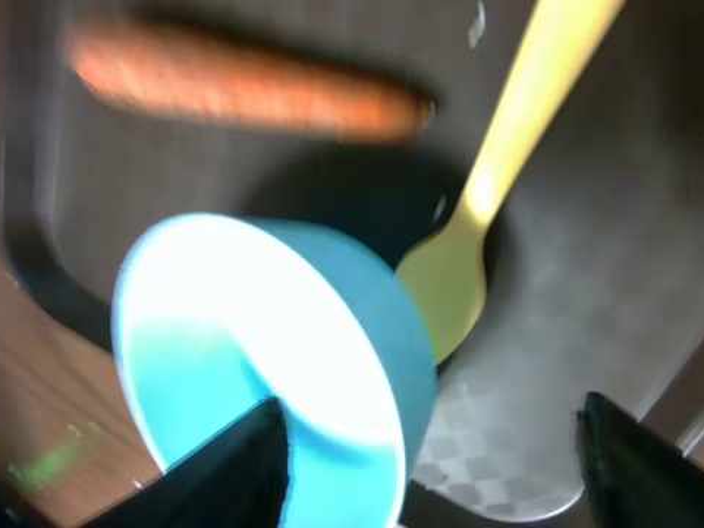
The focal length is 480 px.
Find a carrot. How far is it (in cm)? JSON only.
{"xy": [162, 71], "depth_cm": 16.1}
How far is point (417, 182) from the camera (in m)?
0.17
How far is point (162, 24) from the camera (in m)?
0.18
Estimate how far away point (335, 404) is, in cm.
19.2
